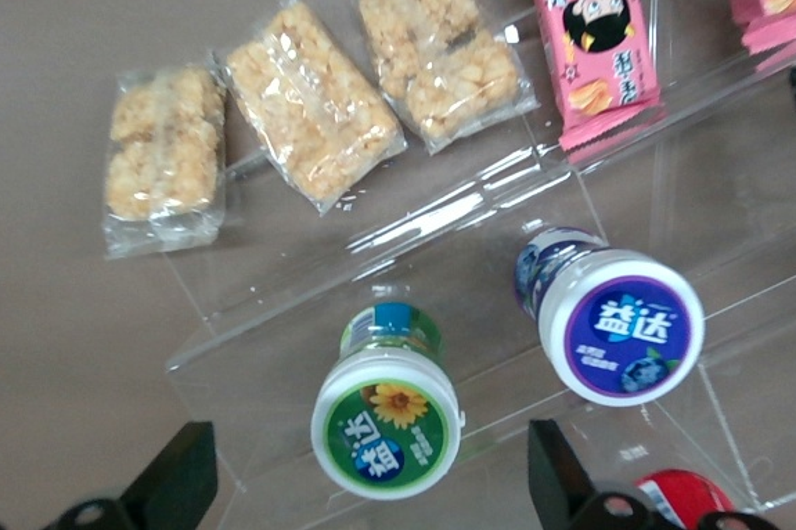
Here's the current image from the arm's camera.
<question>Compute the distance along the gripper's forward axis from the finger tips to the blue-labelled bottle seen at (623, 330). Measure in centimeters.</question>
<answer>roughly 3.2 centimeters</answer>
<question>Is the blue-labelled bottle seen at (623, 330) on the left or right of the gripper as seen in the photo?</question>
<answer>right</answer>
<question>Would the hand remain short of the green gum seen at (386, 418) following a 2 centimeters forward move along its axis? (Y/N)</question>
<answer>Y</answer>
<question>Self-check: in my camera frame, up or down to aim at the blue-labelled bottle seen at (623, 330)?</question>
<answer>up</answer>
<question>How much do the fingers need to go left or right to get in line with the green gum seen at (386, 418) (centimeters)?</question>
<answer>0.1 centimeters to the right</answer>
